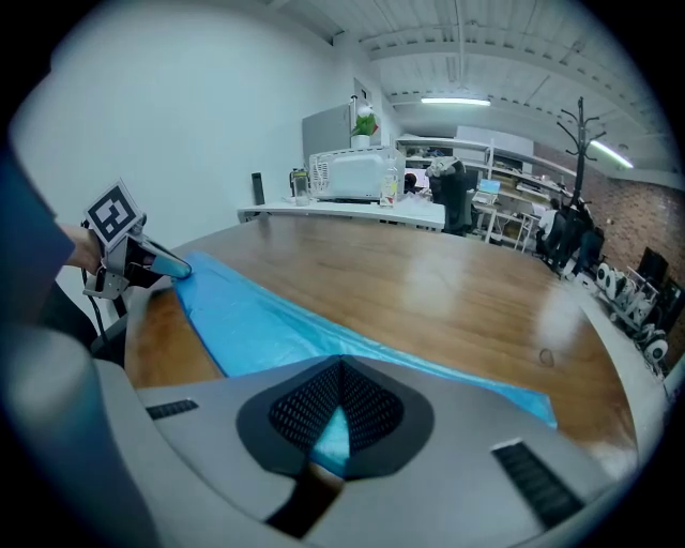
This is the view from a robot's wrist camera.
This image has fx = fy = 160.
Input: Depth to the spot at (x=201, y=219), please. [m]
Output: approximately 0.791 metres
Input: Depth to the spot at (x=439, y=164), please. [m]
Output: approximately 1.247 metres
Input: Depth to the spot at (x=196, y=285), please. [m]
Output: approximately 0.208 metres
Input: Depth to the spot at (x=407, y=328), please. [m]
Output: approximately 0.142 metres
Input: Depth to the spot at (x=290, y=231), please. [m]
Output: approximately 0.432 metres
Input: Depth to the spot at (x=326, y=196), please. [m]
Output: approximately 0.807 metres
